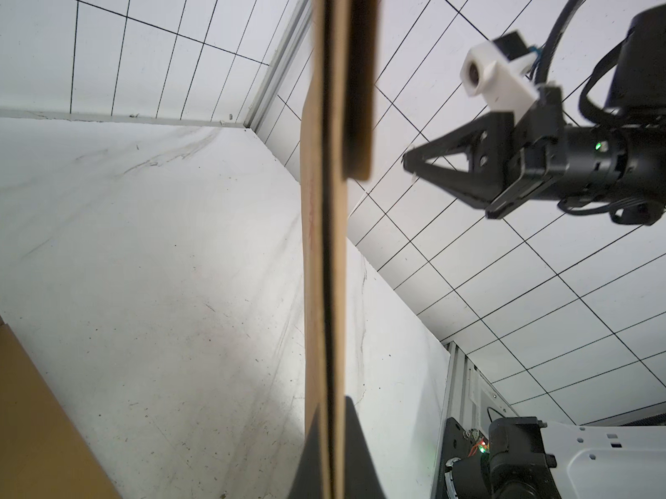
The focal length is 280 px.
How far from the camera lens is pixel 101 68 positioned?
1.309ft

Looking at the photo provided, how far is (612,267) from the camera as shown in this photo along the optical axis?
50.0cm

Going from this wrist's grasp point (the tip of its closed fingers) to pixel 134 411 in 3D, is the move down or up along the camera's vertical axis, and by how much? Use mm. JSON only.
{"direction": "down", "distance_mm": 85}

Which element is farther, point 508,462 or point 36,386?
point 508,462

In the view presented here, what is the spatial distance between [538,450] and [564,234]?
353 millimetres

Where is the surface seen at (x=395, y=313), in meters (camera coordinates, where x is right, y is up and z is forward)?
(0.134, -0.128, 0.605)

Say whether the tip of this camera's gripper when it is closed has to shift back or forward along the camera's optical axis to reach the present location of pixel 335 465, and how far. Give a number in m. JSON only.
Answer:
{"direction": "back", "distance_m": 0.029}

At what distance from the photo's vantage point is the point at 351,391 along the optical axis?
40.9 cm

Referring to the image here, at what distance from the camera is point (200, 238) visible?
0.40 meters

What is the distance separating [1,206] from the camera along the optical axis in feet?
0.90

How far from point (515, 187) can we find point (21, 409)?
40.3cm

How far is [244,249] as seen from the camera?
447 millimetres

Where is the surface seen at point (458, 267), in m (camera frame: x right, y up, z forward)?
(0.272, -0.037, 0.617)

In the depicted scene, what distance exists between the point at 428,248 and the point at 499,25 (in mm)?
384

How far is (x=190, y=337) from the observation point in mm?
312

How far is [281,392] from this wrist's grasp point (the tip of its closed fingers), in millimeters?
278

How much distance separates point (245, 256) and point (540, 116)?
38.2 centimetres

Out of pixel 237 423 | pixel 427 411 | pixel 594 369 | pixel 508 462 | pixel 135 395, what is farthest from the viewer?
pixel 594 369

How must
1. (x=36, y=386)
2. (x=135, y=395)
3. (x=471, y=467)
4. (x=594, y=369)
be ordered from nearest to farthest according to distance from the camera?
(x=36, y=386) < (x=135, y=395) < (x=471, y=467) < (x=594, y=369)

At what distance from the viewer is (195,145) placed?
0.52 m

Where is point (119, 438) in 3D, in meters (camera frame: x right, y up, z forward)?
(-0.181, -0.149, 0.229)

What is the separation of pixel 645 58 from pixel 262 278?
43.4cm

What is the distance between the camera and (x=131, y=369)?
0.26 metres

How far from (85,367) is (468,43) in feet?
2.21

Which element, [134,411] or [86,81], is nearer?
[134,411]

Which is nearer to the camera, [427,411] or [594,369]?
[427,411]

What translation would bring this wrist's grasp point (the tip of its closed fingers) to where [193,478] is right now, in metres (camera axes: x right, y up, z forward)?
(-0.121, -0.140, 0.148)
